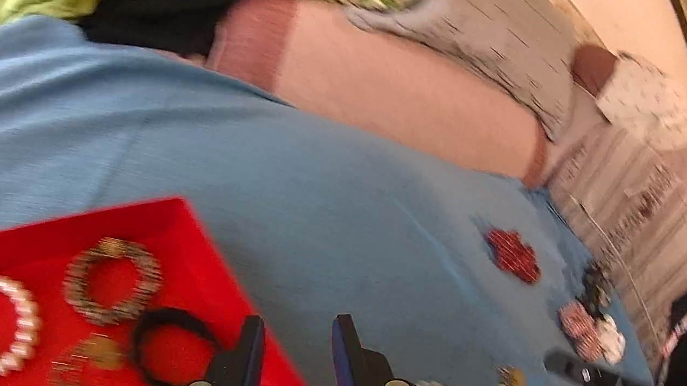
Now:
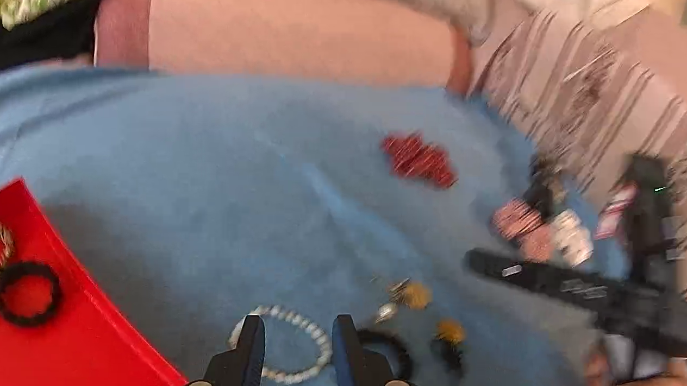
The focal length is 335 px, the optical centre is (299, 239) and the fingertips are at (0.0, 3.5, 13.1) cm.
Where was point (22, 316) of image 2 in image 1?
[164, 383]
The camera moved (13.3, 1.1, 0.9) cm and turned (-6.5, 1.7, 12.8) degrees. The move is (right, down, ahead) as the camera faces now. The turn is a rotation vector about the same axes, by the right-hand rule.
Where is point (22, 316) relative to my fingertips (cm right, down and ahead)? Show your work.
Same point in image 1: (164, 383)
Lens distortion: too large to triangulate
Estimated depth ≈ 16.0 cm
Right of the camera ≈ -18.3 cm
Down from the camera ≈ 5.1 cm
Offset = (right, down, depth) - fingertips = (-18.3, 5.1, 16.0) - (0.0, 3.5, 13.1) = (-18.3, 1.6, 2.9) cm
Would the fingertips close on that exact spot? no
